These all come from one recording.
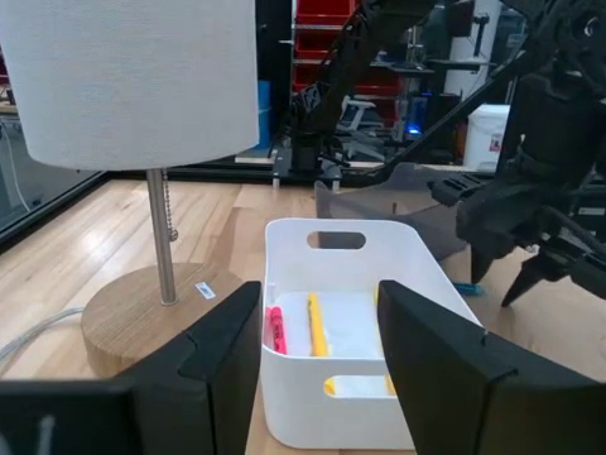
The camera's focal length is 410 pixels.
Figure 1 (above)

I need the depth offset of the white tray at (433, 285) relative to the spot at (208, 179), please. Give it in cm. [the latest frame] Around -43.6 cm, I think.
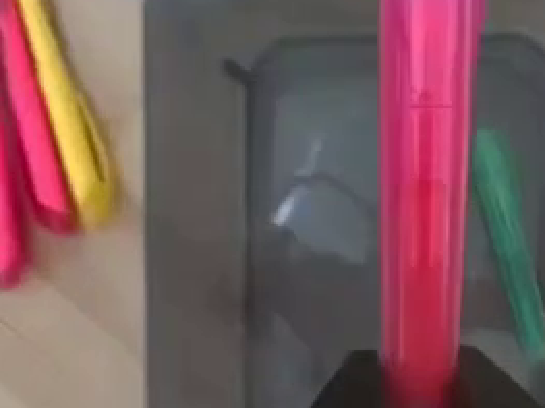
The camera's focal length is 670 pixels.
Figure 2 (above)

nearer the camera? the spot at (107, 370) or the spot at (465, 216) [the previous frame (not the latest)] The spot at (107, 370) sits closer.
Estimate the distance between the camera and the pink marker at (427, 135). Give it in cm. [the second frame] Approximately 8.5 cm.
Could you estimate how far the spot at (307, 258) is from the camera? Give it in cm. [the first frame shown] Its depth is about 41.5 cm.
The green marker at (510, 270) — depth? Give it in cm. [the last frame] About 24.3 cm.
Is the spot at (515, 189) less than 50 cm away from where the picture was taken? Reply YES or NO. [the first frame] YES
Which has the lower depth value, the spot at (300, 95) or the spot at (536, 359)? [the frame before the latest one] The spot at (536, 359) is nearer the lens.
